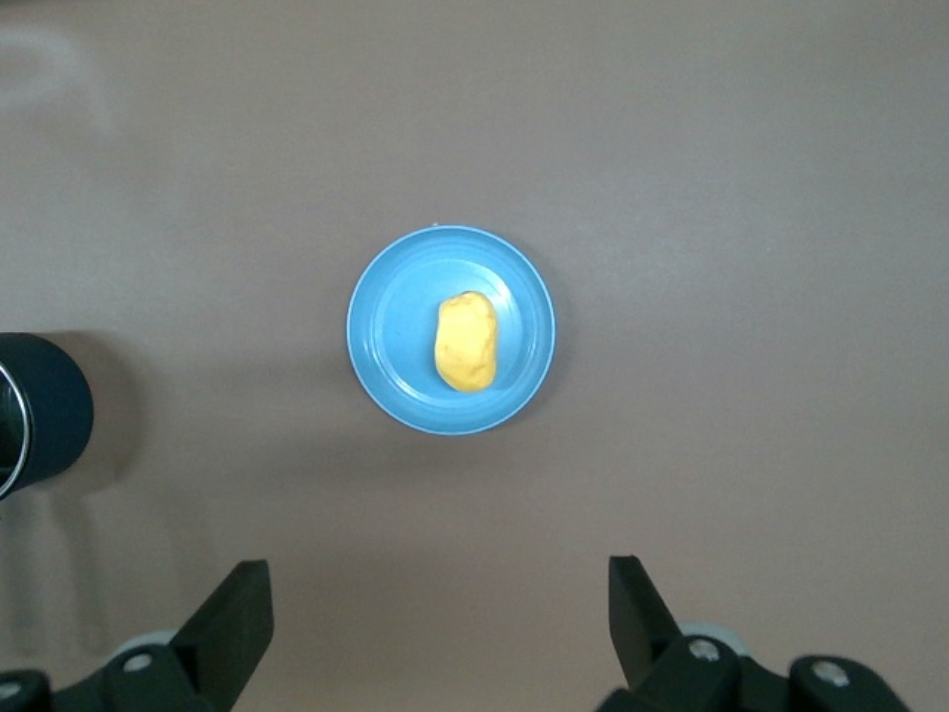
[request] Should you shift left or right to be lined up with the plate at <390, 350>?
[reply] left
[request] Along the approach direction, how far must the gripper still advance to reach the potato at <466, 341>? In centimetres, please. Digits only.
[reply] 35.0
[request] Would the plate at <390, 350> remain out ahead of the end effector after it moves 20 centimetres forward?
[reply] yes
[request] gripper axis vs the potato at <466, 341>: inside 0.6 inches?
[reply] no
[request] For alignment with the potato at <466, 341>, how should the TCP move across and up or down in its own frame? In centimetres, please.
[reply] right by 0.4 and up by 3.4
